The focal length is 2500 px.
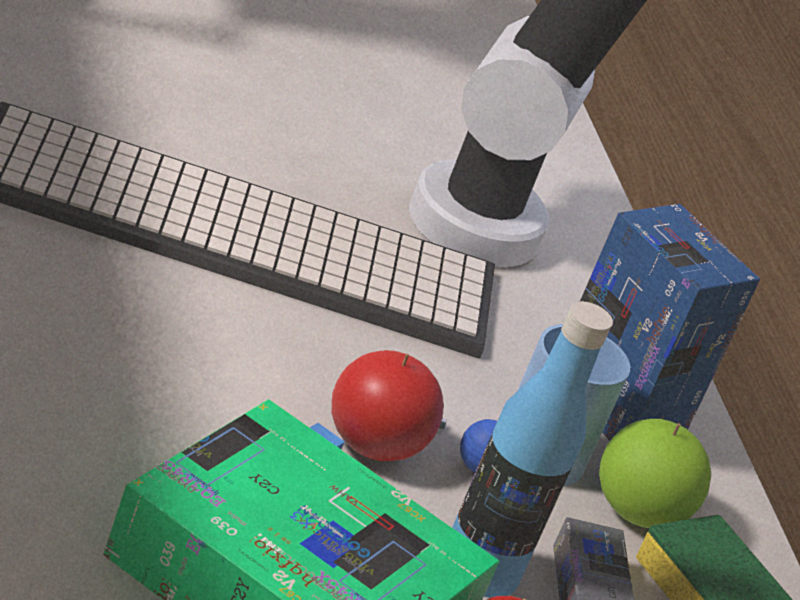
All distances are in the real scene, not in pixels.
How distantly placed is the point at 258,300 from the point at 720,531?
0.41 m

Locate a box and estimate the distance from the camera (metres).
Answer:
[667, 310], 1.901 metres

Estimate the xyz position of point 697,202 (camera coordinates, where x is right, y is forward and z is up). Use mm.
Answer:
(466, 3911, 153)

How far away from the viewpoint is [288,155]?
7.116 feet

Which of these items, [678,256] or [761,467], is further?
[761,467]

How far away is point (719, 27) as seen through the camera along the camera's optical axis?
14.640ft

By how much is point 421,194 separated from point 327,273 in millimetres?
156

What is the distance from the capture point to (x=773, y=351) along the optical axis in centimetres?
361.9

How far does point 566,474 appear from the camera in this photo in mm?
1718

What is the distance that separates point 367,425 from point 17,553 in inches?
11.42

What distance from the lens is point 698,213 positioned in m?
3.88

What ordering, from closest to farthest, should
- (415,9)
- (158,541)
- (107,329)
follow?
(158,541)
(107,329)
(415,9)

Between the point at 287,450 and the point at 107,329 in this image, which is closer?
the point at 287,450

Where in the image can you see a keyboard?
(243, 231)

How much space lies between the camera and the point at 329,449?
1738 mm

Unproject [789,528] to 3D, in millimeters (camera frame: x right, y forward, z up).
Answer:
(510, 3271, -299)

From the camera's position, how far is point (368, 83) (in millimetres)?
2319

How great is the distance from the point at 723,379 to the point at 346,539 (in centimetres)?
191.6

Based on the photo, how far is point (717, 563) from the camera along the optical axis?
182.7 cm
